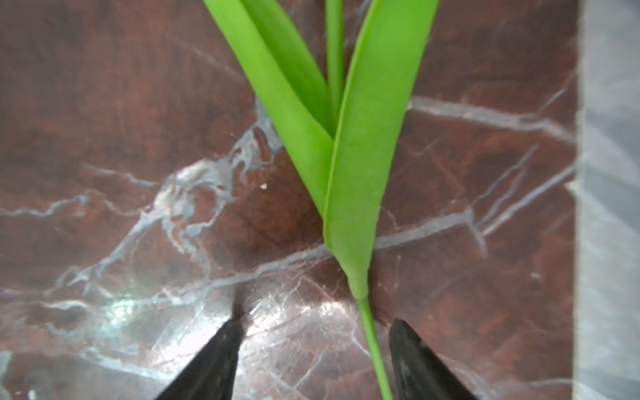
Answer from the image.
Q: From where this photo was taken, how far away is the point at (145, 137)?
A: Maybe 7.8 cm.
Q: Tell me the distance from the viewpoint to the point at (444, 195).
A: Roughly 9.6 cm.
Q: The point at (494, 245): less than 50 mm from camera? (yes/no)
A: No
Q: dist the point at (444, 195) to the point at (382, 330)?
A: Straight line: 6.4 cm.
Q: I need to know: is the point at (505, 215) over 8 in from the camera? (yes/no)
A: No
